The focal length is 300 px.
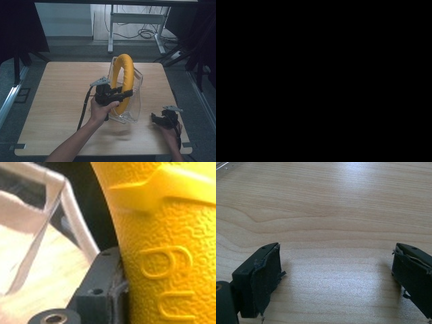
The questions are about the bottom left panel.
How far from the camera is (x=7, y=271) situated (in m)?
0.42

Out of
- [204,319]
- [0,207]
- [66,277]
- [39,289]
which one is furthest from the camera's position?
[66,277]

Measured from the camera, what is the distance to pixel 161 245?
8.2cm

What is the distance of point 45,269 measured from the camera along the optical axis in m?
0.48

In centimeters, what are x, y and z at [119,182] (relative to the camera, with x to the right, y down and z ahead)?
(0.4, -1.7, 8.9)

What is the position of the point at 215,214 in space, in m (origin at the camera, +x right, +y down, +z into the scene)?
(0.029, -0.008, 0.080)

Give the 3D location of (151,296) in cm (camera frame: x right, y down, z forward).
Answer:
(1.2, 1.5, 8.3)

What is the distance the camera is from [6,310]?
0.38m

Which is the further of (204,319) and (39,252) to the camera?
(39,252)

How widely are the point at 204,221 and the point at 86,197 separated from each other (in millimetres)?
1418

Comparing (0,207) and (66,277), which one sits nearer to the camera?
(0,207)

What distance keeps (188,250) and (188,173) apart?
2.0 centimetres

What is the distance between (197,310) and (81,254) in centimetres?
47.5

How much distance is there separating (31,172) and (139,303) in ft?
0.58

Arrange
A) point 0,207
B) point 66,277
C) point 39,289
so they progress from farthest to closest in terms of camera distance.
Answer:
point 66,277
point 39,289
point 0,207

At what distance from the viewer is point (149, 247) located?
84mm

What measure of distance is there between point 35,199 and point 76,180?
4.170 feet

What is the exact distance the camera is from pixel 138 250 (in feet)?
0.28

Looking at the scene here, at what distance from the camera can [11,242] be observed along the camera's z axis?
476 millimetres

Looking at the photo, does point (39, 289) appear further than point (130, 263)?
Yes

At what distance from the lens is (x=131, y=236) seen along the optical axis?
3.47 inches

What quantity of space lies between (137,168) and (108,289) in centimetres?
3.4

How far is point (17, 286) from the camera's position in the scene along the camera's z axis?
12.67 inches
